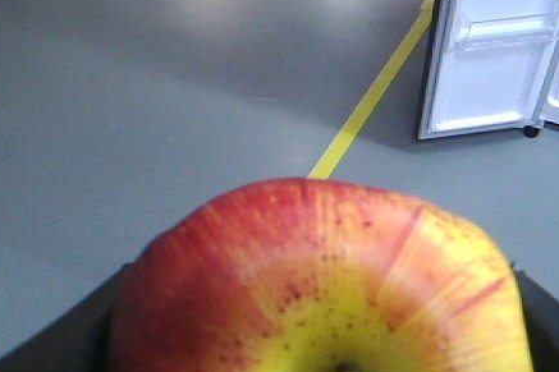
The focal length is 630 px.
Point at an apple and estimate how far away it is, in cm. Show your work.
Pixel: (329, 353)
Endpoints: (111, 330), (525, 330)
Size in pixels = 525 − 111 = 414 px
Real size ≈ 6.1 cm
Distance = focal length × real size / size in pixels = 630 × 6.1 / 414 = 9.3 cm
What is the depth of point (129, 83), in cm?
211.6
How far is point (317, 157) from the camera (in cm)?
185.4
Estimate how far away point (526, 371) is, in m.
0.09
